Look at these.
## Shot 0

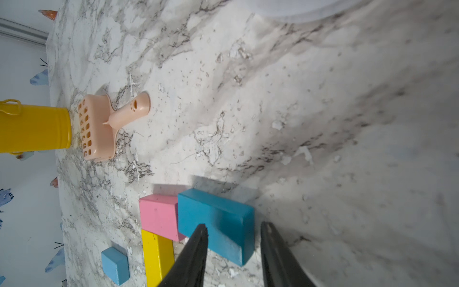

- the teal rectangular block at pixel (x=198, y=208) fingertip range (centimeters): 2.9
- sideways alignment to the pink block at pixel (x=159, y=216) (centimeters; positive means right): -6.4
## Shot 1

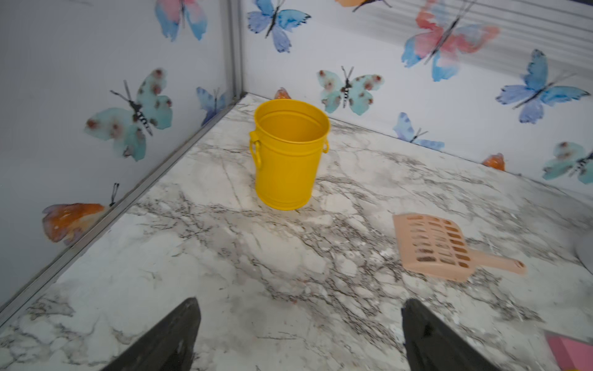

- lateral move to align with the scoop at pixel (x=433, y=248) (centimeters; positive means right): 18.0
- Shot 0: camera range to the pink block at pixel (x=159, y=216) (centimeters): 14.2
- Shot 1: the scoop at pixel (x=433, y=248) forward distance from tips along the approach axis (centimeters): 15.3
